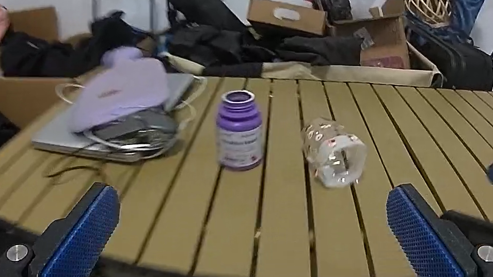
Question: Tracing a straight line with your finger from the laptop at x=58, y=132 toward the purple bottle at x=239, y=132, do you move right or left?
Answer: right

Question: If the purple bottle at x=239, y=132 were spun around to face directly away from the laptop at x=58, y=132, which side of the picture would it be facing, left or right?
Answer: right

